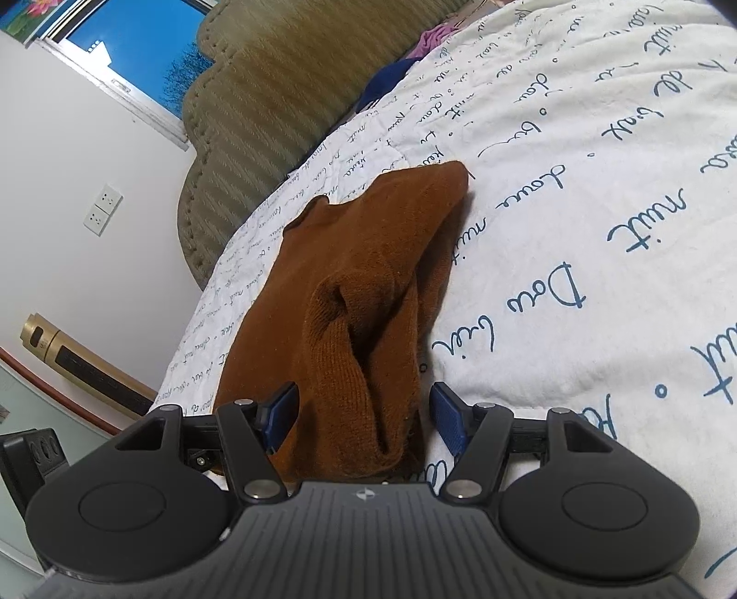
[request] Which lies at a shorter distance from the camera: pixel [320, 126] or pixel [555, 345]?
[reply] Pixel [555, 345]
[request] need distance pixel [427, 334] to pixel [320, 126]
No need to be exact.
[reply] 125 cm
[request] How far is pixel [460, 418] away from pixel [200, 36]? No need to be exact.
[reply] 148 cm
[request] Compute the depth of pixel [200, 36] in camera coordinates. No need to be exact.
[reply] 89 cm
